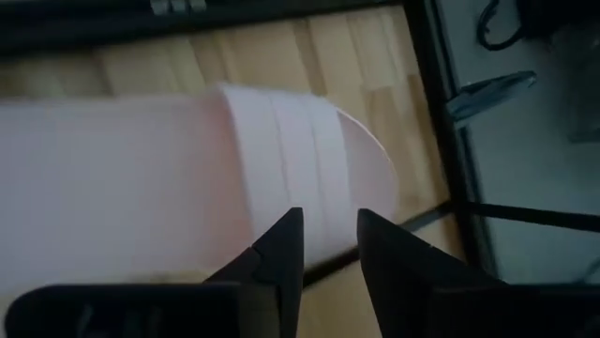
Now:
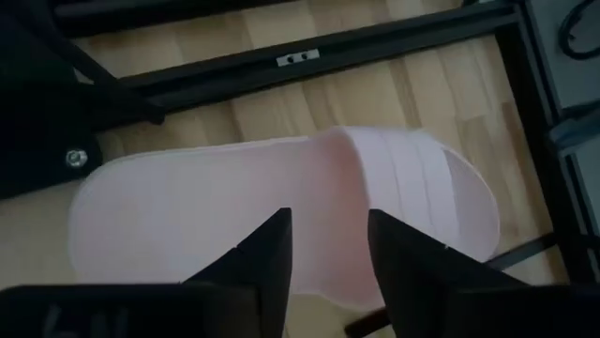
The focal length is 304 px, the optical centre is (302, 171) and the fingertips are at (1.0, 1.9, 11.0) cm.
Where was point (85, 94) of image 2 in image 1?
out of view
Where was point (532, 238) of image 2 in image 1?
[431, 208]
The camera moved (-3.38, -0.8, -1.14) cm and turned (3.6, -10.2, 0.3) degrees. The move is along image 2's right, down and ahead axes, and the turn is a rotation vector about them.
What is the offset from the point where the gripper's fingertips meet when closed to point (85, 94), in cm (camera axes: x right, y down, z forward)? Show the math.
Match in image 1: out of view, so can't triangulate
Depth by eye: about 14.7 cm
Right of the camera = (x - centre x) * depth / focal length = (85 - 302) * 14.7 / 304 = -10.5 cm
Down from the camera = (y - centre y) * depth / focal length = (94 - 171) * 14.7 / 304 = -3.7 cm
From the fingertips = (right, down, depth) - fingertips = (-10.5, -3.7, 14.7) - (1.0, 1.9, 11.0) = (-11.5, -5.6, 3.7) cm
Would the fingertips close on that exact spot? no
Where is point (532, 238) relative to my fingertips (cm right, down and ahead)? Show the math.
Match in image 1: (431, 208)
Lens distortion: small, but the shift is too small to rely on once the turn is undone
Depth by eye: about 25.1 cm
Right of the camera: about 19.3 cm
Down from the camera: about 5.6 cm
From the fingertips = (right, down, depth) - fingertips = (19.3, 5.6, 25.1) - (1.0, 1.9, 11.0) = (18.3, 3.7, 14.1) cm
Would the fingertips close on that exact spot? no
